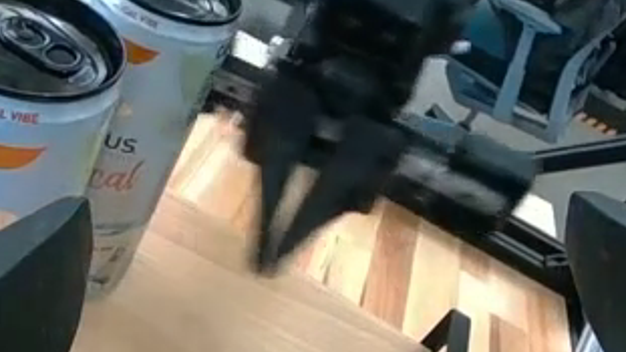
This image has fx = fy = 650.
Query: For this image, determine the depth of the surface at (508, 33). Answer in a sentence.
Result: The range from the camera to the surface at (508, 33) is 204.2 centimeters.
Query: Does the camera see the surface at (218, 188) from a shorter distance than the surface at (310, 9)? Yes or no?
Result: No.
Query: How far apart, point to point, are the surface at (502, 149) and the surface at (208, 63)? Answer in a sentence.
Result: The surface at (502, 149) and the surface at (208, 63) are 14.9 centimeters apart.
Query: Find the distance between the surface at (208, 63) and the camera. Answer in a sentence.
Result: Looking through the camera, the surface at (208, 63) is about 22.1 centimeters away.
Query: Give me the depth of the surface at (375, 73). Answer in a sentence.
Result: The scene depth at the surface at (375, 73) is 29.6 centimeters.
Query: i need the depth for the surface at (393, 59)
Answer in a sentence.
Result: The range from the camera to the surface at (393, 59) is 29.3 centimeters.
